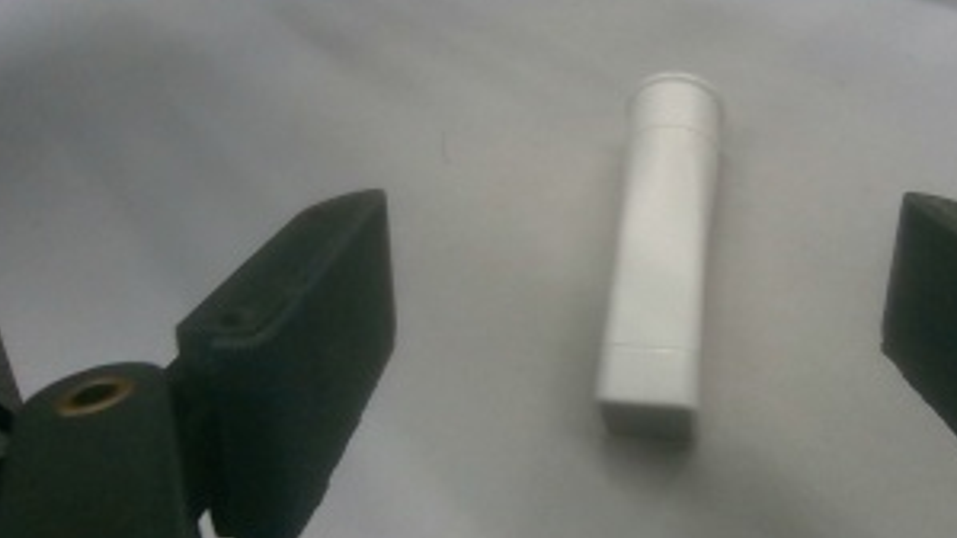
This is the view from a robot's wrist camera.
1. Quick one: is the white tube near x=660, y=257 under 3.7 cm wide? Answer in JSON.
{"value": true}
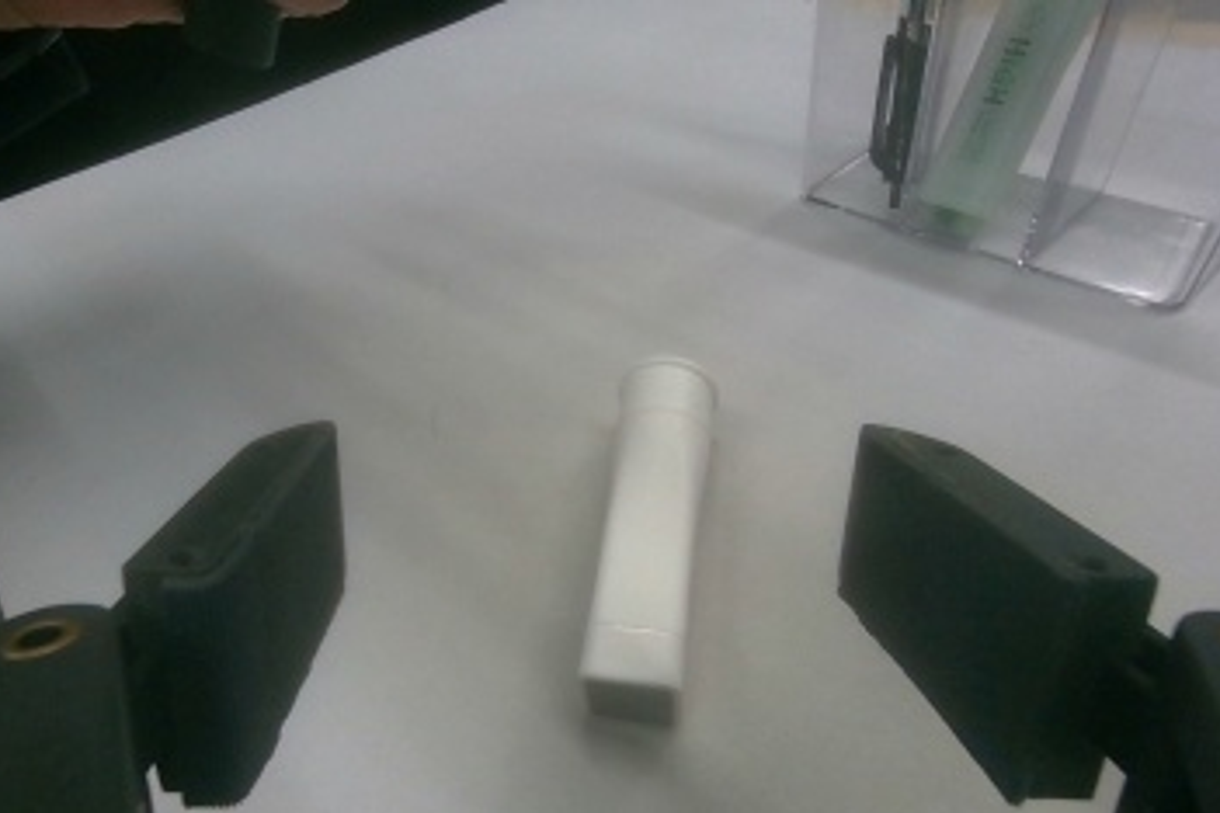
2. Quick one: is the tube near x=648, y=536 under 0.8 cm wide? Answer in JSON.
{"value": false}
